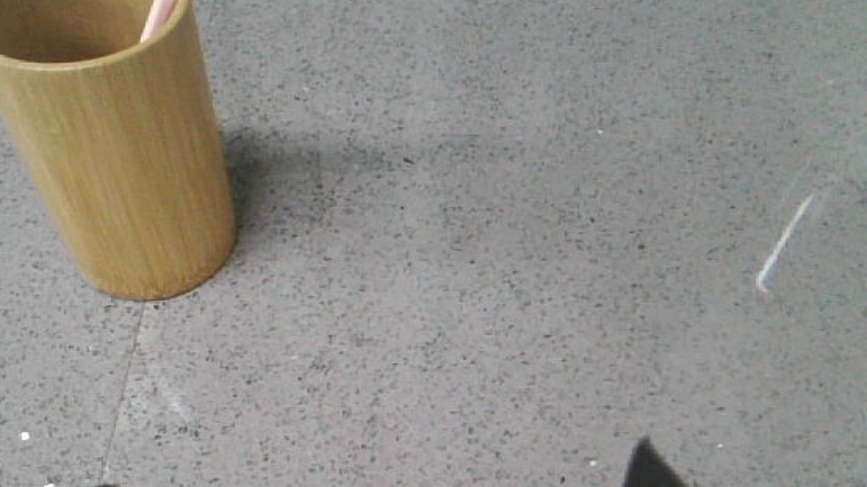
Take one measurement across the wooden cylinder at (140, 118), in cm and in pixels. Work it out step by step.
Physical size: about 7.6 cm
Edge pixels: (16, 144), (213, 104)
Apparent size = sqrt((213 - 16)^2 + (144 - 104)^2) = 201 px
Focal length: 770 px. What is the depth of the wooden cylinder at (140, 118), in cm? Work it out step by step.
Depth = focal length * physical size / apparent size = 770 * 7.6 / 201 = 29.1 cm
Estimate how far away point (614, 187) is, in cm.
40.2
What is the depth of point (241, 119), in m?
0.433
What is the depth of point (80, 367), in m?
0.345
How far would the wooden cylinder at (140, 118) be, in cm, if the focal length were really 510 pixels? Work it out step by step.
Depth = focal length * physical size / apparent size = 510 * 7.6 / 201 = 19.3 cm
